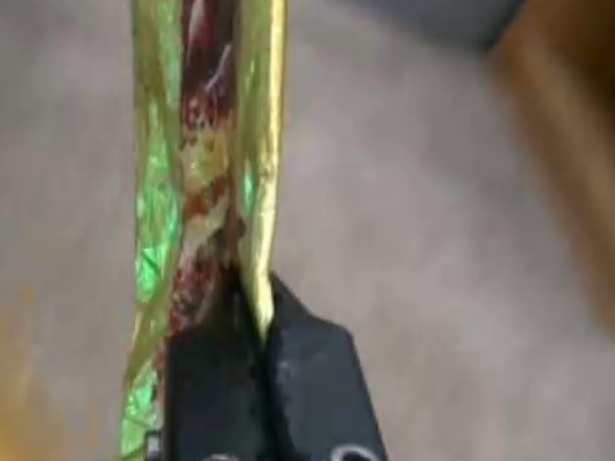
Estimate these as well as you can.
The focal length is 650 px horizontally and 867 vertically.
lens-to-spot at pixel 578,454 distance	71.0 cm
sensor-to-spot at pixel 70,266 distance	48.0 cm
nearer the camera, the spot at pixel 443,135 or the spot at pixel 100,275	the spot at pixel 100,275
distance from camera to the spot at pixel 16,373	39.5 cm
